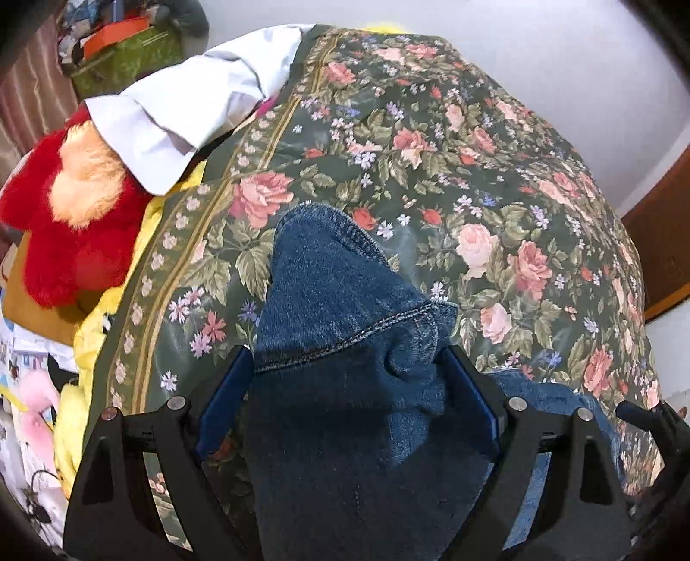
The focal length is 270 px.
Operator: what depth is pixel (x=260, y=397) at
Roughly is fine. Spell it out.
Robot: Ten centimetres
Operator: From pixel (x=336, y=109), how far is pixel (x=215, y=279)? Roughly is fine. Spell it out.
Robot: Twenty-four centimetres
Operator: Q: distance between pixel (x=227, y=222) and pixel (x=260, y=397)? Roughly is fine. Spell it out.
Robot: Twelve centimetres
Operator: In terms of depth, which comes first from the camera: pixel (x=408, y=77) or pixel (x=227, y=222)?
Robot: Pixel (x=227, y=222)
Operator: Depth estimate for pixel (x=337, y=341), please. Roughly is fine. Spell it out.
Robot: Ten centimetres
